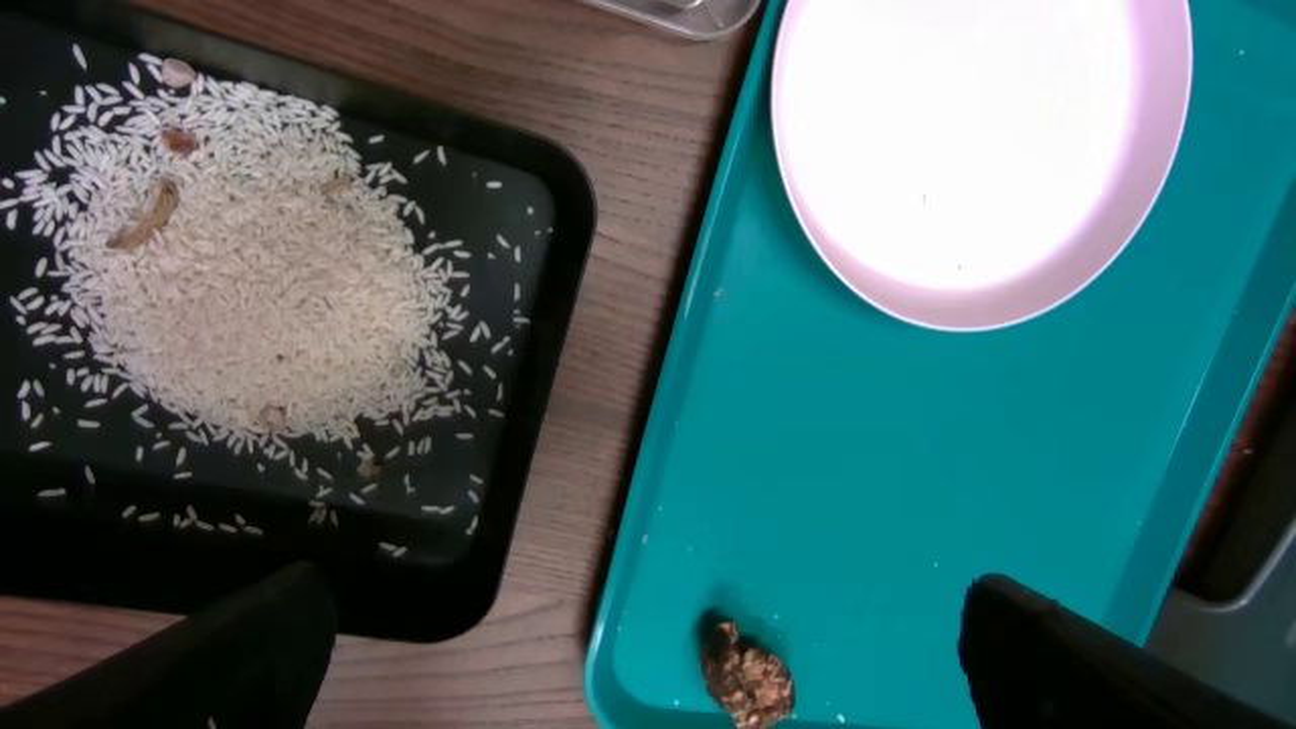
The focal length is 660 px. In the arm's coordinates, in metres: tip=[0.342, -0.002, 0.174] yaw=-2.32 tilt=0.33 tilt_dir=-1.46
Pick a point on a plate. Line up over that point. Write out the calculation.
Plate: pixel (979, 118)
Spot straight below the gripper: (556, 370)
Error right in the picture: about 0.181 m
Error up in the picture: about 0.099 m
Picture right, in the arm's axes = (cos(yaw), sin(yaw)) = (cos(-2.32), sin(-2.32)) = (-0.681, -0.732)
Picture up, in the arm's axes = (-sin(yaw), cos(yaw)) = (0.732, -0.681)
Move = error right * picture right + error up * picture up = 0.181 * (-0.681, -0.732) + 0.099 * (0.732, -0.681) = (-0.051, -0.200) m
Target = tip + move = (0.342, -0.002) + (-0.051, -0.200) = (0.291, -0.202) m
Distance to move = sqrt((-0.051)^2 + (-0.200)^2) = 0.206 m
Lined up before the move (within 0.02 m)? 0.206 >= 0.02, so no
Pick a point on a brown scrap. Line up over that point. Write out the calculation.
Brown scrap: pixel (165, 203)
Spot straight below the gripper: (556, 370)
Error right in the picture: about -0.131 m
Error up in the picture: about 0.060 m
Picture right, in the arm's axes = (cos(yaw), sin(yaw)) = (cos(-2.32), sin(-2.32)) = (-0.681, -0.732)
Picture up, in the arm's axes = (-sin(yaw), cos(yaw)) = (0.732, -0.681)
Move = error right * picture right + error up * picture up = -0.131 * (-0.681, -0.732) + 0.060 * (0.732, -0.681) = (0.133, 0.055) m
Target = tip + move = (0.342, -0.002) + (0.133, 0.055) = (0.475, 0.053) m
Distance to move = sqrt(0.133^2 + 0.055^2) = 0.144 m
Lined up before the move (within 0.02 m)? 0.144 >= 0.02, so no
